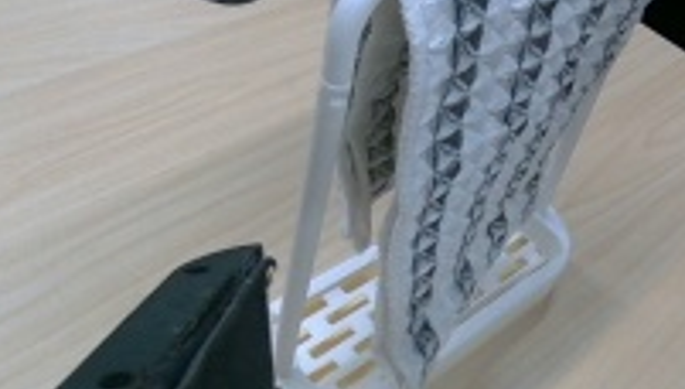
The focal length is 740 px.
The photo places the rack near [332, 141] at a depth of 19 cm.
Straight-line distance, the towel near [512, 80] to the rack near [332, 141]: 6 cm.
From the lens, the towel near [512, 80] is about 20 cm away.
Weighing the spot at pixel [638, 76] against the spot at pixel [107, 237] for camera distance, the nearer is the spot at pixel [107, 237].
Looking through the camera, the spot at pixel [345, 131] is about 20 cm away.
The spot at pixel [93, 138] is more remote from the camera than the spot at pixel [509, 216] by 9 cm.
In this photo, of the spot at pixel [485, 264] and the spot at pixel [209, 148], the one closer to the camera is the spot at pixel [485, 264].
